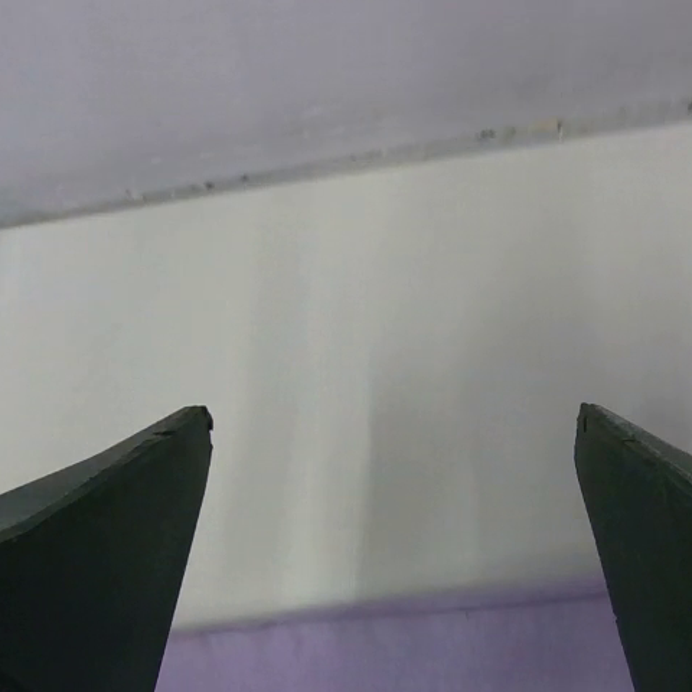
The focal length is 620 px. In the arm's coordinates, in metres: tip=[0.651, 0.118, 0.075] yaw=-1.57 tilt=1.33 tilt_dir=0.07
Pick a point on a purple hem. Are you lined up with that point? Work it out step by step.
Purple hem: pixel (394, 649)
Where the gripper would land if lowered vertically: (436, 472)
Offset right in the picture ~ -0.014 m
Offset up in the picture ~ -0.051 m
Picture right, in the arm's axes = (cos(yaw), sin(yaw)) = (cos(-1.57), sin(-1.57)) = (0.001, -1.000)
Picture up, in the arm's axes = (-sin(yaw), cos(yaw)) = (1.000, 0.001)
Move = offset right * picture right + offset up * picture up = -0.014 * (0.001, -1.000) + (-0.051) * (1.000, 0.001) = (-0.051, 0.014) m
New position = tip + move = (0.651, 0.118) + (-0.051, 0.014) = (0.600, 0.132) m
Length of the move = sqrt((-0.051)**2 + 0.014**2) = 0.053 m
Lined up (within 0.02 m)? 0.053 >= 0.02, so no
